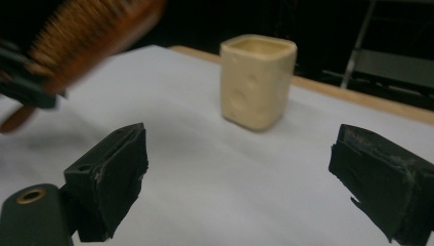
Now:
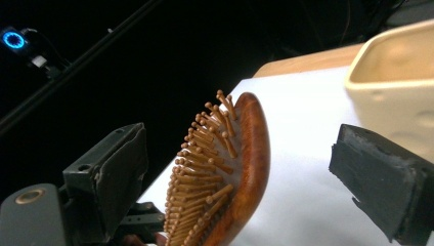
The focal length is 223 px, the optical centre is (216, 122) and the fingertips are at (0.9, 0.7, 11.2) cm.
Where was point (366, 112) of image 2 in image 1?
[226, 69]
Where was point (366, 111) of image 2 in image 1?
[226, 68]
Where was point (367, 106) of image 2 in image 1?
[228, 64]
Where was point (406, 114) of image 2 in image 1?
[244, 76]
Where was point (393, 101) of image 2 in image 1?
[240, 65]
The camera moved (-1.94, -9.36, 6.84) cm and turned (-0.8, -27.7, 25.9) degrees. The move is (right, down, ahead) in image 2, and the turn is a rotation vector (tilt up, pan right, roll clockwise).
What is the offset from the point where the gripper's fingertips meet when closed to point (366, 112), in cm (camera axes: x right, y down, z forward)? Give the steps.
In image 1: (226, 69)
Lens distortion: small
Without the rotation = (226, 69) rotated by (0.8, 27.7, -25.9) degrees = (312, 34)
Shift in y = 34 − 112 = -78 px
Pixels from centre = 34 − 122 = -88 px
Depth = (focal length × move down − pixels from centre × move ahead) ÷ shift = (223 × (-9.36) − (-88) × 6.84) ÷ (-78) = (-2087.28 − (-601.92)) ÷ (-78) = -1485.36 ÷ (-78) = 19.0 cm
Right of the camera ≈ 12.9 cm
Down from the camera ≈ -0.9 cm
Offset = (right, down, depth) − fingertips = (12.9, -0.9, 19.0) − (0.9, 0.7, 11.2) = (12.0, -1.6, 7.8) cm
If I closed now, would that point be between the fingertips? no
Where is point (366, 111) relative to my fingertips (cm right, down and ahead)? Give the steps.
In image 1: (226, 68)
Lens distortion: small
Without the rotation = (226, 68) rotated by (0.8, 27.7, -25.9) degrees = (311, 33)
Shift in y = 33 − 111 = -78 px
Pixels from centre = 33 − 122 = -89 px
Depth = (focal length × move down − pixels from centre × move ahead) ÷ shift = (223 × (-9.36) − (-89) × 6.84) ÷ (-78) = (-2087.28 − (-608.76)) ÷ (-78) = -1478.52 ÷ (-78) = 19.0 cm
Right of the camera = (x − centre x) × depth ÷ focal length = (366 − 216) × 19.0 ÷ 223 = 12.8 cm
Down from the camera = (y − centre y) × depth ÷ focal length = (111 − 122) × 19.0 ÷ 223 = -0.9 cm
Offset = (right, down, depth) − fingertips = (12.8, -0.9, 19.0) − (0.9, 0.7, 11.2) = (11.9, -1.6, 7.8) cm
If I closed now, would that point be between the fingertips? no
